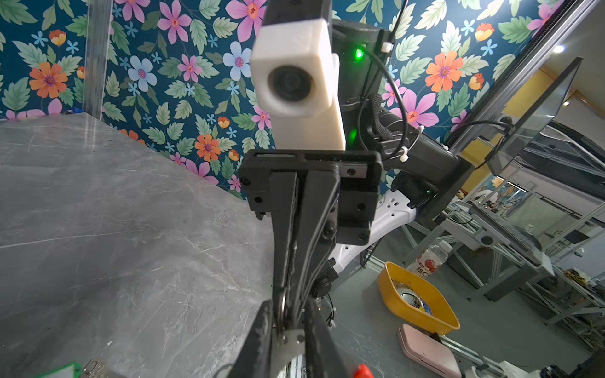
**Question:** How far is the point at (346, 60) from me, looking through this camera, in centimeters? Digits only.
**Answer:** 17.1

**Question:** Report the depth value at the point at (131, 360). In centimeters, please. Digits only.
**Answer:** 29.1

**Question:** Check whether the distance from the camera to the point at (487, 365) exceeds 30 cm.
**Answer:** yes

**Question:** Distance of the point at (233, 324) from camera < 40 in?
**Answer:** yes

